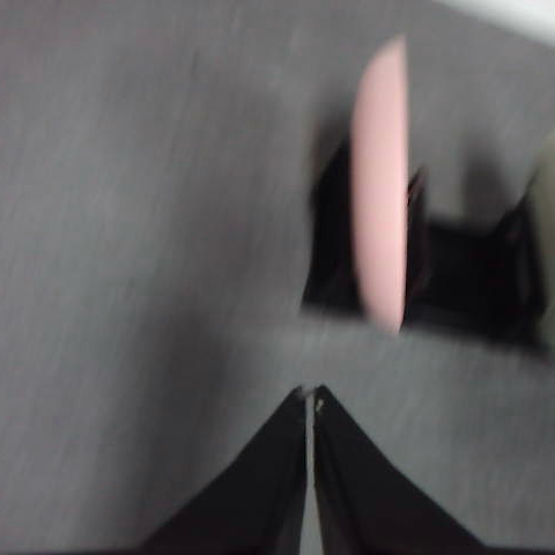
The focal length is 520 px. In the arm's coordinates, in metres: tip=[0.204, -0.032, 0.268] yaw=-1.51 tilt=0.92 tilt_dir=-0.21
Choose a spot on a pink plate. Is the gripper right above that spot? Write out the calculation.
Pink plate: pixel (382, 186)
Where the gripper would land: (183, 513)
Gap right in the image: about 0.069 m
Gap up in the image: about 0.148 m
Image right, in the arm's axes = (cos(yaw), sin(yaw)) = (cos(-1.51), sin(-1.51)) = (0.061, -0.998)
Image up, in the arm's axes = (-sin(yaw), cos(yaw)) = (0.998, 0.061)
Move = gap right * image right + gap up * image up = 0.069 * (0.061, -0.998) + 0.148 * (0.998, 0.061) = (0.152, -0.060) m
New position = tip + move = (0.204, -0.032) + (0.152, -0.060) = (0.356, -0.092) m
Length of the move = sqrt(0.152^2 + (-0.060)^2) = 0.163 m
Lined up (within 0.02 m)? 0.163 >= 0.02, so no
